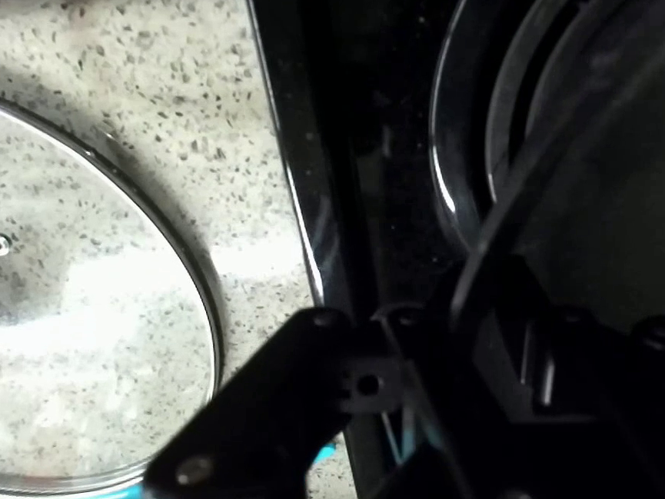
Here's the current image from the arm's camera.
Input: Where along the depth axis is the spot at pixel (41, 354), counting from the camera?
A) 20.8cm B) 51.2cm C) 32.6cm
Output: C
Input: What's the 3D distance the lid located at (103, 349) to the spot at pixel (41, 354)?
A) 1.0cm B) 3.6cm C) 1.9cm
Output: B
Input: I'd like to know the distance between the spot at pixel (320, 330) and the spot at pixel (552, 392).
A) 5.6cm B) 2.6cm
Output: A
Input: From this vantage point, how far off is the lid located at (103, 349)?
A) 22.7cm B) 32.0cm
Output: B
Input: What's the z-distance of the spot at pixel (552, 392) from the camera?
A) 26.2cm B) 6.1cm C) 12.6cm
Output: C
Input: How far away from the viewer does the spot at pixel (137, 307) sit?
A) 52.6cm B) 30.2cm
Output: B
